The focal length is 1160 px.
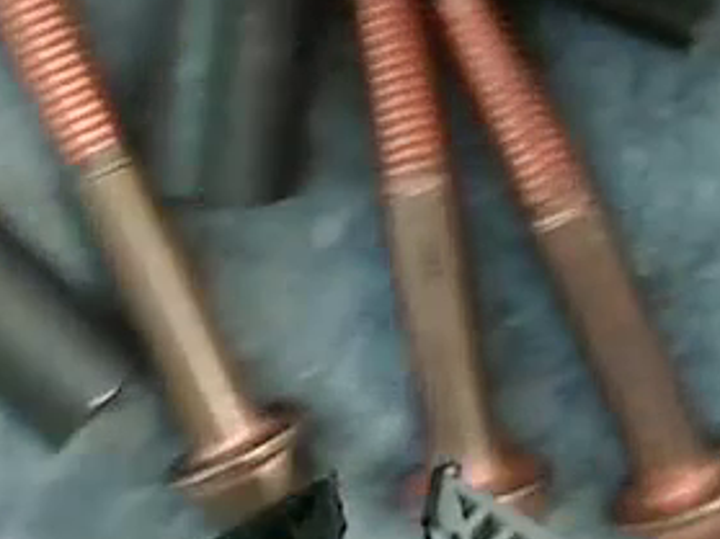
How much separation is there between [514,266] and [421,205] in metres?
0.02

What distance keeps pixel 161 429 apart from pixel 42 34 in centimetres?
5.4

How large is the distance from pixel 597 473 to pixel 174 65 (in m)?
0.08

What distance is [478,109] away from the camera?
0.462ft

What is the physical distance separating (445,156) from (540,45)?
18mm

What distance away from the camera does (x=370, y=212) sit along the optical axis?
151 mm

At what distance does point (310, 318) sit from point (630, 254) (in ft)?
0.14

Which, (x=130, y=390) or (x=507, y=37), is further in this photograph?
(x=130, y=390)

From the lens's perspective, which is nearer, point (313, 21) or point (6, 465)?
point (313, 21)

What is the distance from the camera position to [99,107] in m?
0.15

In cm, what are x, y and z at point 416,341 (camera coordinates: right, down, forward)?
(0.7, 0.9, 14.6)

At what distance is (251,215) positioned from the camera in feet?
0.50

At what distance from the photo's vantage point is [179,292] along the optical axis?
14.7 cm

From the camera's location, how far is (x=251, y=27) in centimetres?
13.5

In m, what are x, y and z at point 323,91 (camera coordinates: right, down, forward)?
(-0.005, -0.022, 0.148)

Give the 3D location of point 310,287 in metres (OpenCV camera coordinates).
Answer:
(-0.006, 0.002, 0.154)

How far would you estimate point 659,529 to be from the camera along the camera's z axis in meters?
0.14

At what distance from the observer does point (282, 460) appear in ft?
0.48

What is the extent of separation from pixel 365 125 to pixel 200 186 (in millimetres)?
23

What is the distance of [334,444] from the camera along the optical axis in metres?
0.16
